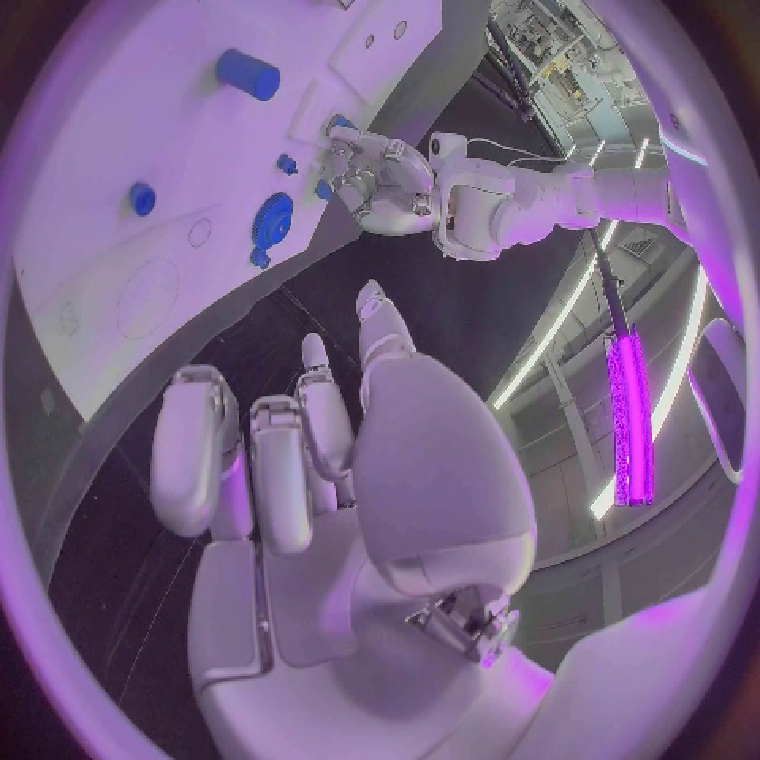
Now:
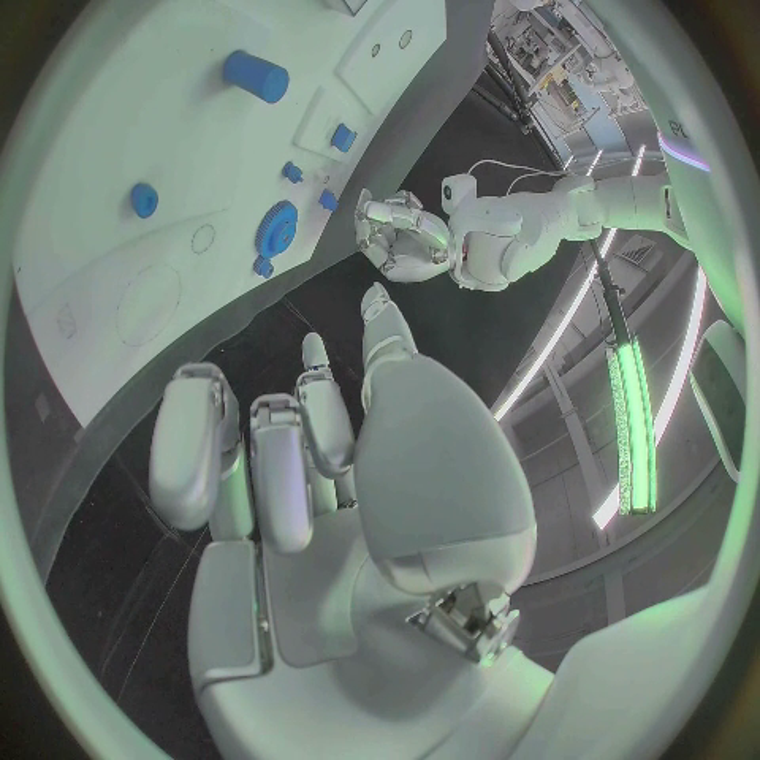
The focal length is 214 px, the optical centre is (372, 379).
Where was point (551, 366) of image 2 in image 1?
[551, 356]
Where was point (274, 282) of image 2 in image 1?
[271, 272]
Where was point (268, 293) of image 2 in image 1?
[265, 283]
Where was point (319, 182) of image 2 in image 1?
[314, 173]
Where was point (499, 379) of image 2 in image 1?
[498, 366]
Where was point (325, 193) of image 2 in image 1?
[320, 184]
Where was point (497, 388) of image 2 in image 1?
[496, 376]
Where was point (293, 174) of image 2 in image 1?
[288, 166]
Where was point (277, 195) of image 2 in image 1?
[273, 187]
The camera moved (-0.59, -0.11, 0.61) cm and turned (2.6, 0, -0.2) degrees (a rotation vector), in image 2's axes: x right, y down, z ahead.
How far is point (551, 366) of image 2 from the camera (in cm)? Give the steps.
In image 1: (551, 356)
Lens distortion: too large to triangulate
Depth ≈ 215.4 cm
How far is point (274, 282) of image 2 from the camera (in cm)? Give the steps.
In image 1: (271, 272)
Lens distortion: too large to triangulate
Depth ≈ 31.4 cm
